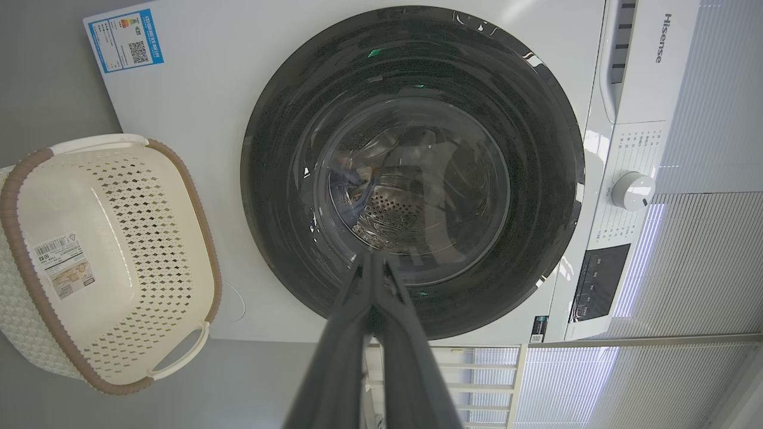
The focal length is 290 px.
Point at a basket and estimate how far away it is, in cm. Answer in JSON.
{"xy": [109, 270], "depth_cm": 42.1}
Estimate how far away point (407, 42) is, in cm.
32.9
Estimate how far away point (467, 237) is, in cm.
45.5
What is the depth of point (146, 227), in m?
0.442
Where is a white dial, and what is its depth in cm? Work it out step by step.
Position in the image: (634, 186)
Edges: (615, 184), (651, 198)
Span in pixels = sqrt((651 - 615)^2 + (198 - 184)^2) = 39 px
True span ≈ 5.1 cm
Depth = focal length * true span / span in pixels = 290 * 5.1 / 39 = 37.9 cm
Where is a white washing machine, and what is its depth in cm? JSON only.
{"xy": [380, 124], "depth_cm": 40.7}
